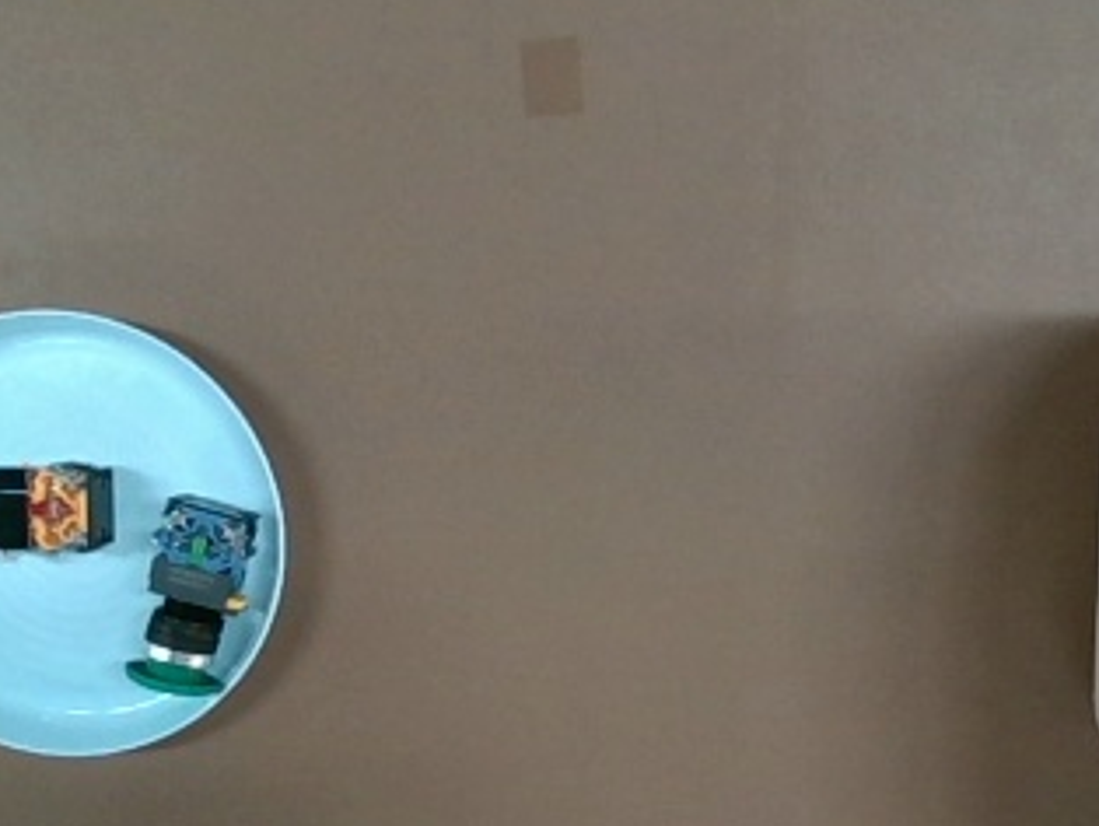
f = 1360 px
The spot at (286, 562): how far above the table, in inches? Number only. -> 0.7
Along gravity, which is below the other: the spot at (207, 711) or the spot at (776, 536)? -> spot at (776, 536)
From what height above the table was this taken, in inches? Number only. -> 22.4
